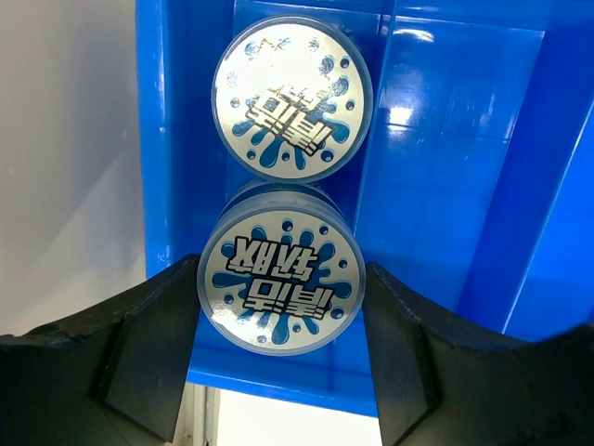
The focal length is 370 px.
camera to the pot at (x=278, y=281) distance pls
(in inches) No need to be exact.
5 in
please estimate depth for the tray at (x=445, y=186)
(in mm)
216 mm
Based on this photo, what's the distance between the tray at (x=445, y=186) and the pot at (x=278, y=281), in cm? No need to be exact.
14 cm
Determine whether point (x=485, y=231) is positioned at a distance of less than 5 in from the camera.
No
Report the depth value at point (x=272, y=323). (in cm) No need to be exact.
13 cm
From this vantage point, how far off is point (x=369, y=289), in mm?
129 mm
